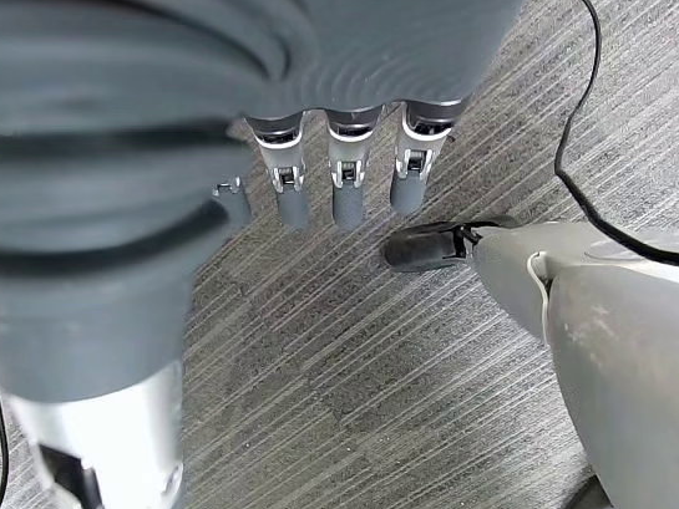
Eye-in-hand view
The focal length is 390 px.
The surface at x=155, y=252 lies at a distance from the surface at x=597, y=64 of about 65.0 cm.
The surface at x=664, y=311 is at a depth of 16.6 cm.
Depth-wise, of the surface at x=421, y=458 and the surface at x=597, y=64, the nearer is the surface at x=597, y=64.
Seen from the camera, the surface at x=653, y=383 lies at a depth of 14.3 cm.
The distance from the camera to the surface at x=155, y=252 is 5.9 cm.
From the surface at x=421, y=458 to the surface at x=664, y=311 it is 57.5 cm.
